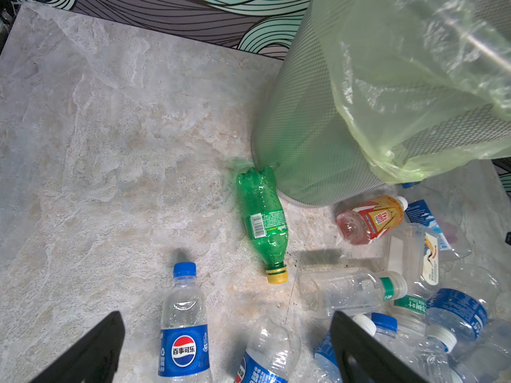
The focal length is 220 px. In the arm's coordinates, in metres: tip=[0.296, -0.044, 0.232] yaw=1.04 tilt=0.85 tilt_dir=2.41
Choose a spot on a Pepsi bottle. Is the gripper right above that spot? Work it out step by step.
Pepsi bottle: pixel (183, 351)
Going straight down, the gripper lands at: (192, 299)
Offset right in the picture ≈ -0.007 m
Offset up in the picture ≈ -0.048 m
Picture right, in the arm's axes = (cos(yaw), sin(yaw)) = (cos(1.04), sin(1.04)) = (0.506, 0.862)
Picture up, in the arm's axes = (-sin(yaw), cos(yaw)) = (-0.862, 0.506)
Move = offset right × picture right + offset up × picture up = -0.007 × (0.506, 0.862) + (-0.048) × (-0.862, 0.506) = (0.038, -0.030) m
Goal = tip + move = (0.296, -0.044) + (0.038, -0.030) = (0.334, -0.074) m
Distance to move = √(0.038² + (-0.030)²) = 0.048 m
Lined up (within 0.02 m)? 0.048 ≥ 0.02, so no
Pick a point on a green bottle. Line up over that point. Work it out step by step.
Green bottle: pixel (262, 209)
Going straight down, the gripper lands at: (192, 299)
Offset right in the picture ≈ 0.094 m
Offset up in the picture ≈ 0.109 m
Picture right, in the arm's axes = (cos(yaw), sin(yaw)) = (cos(1.04), sin(1.04)) = (0.506, 0.862)
Picture up, in the arm's axes = (-sin(yaw), cos(yaw)) = (-0.862, 0.506)
Move = offset right × picture right + offset up × picture up = 0.094 × (0.506, 0.862) + 0.109 × (-0.862, 0.506) = (-0.046, 0.136) m
Goal = tip + move = (0.296, -0.044) + (-0.046, 0.136) = (0.250, 0.092) m
Distance to move = √((-0.046)² + 0.136²) = 0.144 m
Already lined up (within 0.02 m)? 0.144 ≥ 0.02, so no
